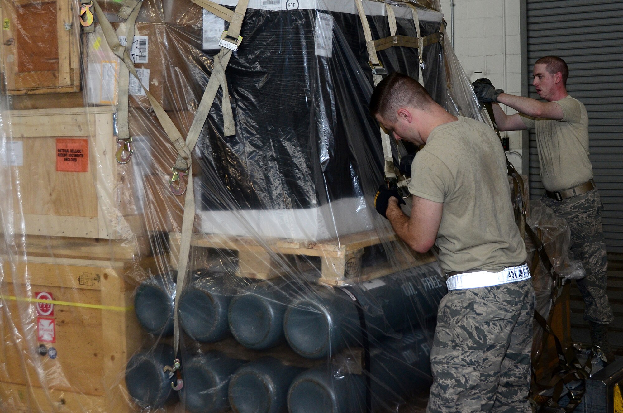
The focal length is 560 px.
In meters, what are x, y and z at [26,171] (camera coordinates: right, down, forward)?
(-1.37, -0.17, 2.71)

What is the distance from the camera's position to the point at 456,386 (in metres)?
2.07

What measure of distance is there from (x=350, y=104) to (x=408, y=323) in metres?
0.97

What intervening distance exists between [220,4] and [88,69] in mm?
669

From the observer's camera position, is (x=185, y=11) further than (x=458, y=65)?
No

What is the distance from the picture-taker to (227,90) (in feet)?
7.76

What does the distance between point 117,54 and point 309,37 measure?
840 mm

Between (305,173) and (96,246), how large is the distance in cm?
106

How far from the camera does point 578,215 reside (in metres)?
3.75

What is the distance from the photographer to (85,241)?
265 cm

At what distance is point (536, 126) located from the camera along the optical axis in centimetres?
394

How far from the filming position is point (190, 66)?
8.21 ft

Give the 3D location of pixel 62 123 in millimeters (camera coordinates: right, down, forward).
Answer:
(-1137, -379, 2580)

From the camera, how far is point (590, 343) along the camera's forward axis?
412 centimetres

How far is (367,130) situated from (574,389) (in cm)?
178

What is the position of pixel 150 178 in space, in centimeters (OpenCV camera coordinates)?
(-71, -12, 250)

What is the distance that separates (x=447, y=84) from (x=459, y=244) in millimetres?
1352

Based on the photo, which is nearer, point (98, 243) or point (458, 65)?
point (98, 243)

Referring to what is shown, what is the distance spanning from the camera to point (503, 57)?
6.24m

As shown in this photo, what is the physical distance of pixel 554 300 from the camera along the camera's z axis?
326 centimetres

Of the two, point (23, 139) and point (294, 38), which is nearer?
point (294, 38)
